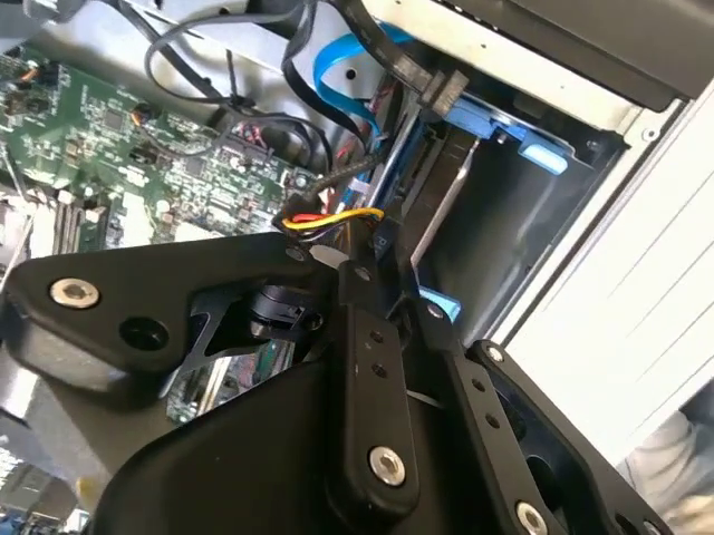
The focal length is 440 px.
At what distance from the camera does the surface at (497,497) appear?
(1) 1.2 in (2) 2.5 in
(2)
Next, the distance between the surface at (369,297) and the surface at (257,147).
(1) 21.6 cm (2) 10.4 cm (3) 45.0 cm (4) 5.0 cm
(1)
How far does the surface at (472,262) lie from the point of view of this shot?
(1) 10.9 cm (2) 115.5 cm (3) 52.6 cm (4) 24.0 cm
(4)
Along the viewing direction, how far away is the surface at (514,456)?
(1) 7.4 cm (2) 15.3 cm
(1)
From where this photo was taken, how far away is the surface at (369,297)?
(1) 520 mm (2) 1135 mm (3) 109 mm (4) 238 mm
(3)
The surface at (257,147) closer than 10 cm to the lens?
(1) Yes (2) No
(2)
